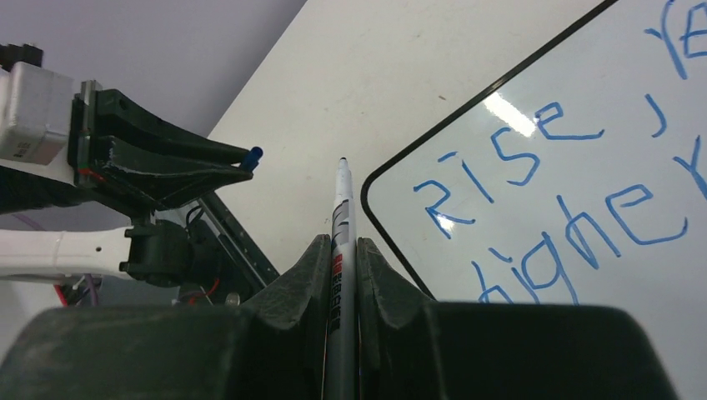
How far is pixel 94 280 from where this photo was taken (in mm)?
738

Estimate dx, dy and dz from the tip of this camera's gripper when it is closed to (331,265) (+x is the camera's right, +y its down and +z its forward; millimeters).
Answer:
(-3, 4, -29)

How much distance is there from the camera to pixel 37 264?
0.453 meters

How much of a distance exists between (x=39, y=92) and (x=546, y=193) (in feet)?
1.075

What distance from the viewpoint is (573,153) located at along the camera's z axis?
269 mm

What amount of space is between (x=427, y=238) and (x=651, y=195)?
0.543 feet

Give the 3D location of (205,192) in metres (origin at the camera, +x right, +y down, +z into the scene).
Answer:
(-0.130, -0.007, 0.322)

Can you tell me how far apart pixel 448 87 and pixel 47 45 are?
0.605 metres

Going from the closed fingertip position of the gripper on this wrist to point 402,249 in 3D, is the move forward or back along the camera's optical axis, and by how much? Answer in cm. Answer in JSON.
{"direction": "forward", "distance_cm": 15.2}

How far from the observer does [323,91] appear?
0.618 metres

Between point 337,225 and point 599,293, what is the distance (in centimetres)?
24.5

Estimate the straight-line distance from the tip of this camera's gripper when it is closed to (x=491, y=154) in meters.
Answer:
0.180

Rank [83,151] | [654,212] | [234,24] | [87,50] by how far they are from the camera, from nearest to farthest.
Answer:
[83,151] → [654,212] → [87,50] → [234,24]

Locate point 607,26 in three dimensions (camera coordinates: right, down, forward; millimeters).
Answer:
(183, -124, 255)

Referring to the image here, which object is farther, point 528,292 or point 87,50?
point 87,50

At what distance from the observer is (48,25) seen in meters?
0.534

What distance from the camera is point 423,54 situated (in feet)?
1.770

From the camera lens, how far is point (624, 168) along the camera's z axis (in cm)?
26.3

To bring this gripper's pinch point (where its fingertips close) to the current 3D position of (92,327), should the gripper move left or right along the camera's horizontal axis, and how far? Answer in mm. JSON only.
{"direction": "left", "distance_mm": 20}

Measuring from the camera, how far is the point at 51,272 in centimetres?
46.5

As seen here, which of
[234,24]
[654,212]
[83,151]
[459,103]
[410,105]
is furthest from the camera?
[234,24]

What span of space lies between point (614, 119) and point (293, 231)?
424mm

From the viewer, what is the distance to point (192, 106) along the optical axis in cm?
74.2

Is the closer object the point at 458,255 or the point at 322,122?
the point at 458,255

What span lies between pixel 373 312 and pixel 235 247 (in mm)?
572

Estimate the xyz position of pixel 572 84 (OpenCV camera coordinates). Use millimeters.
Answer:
(163, -85, 264)
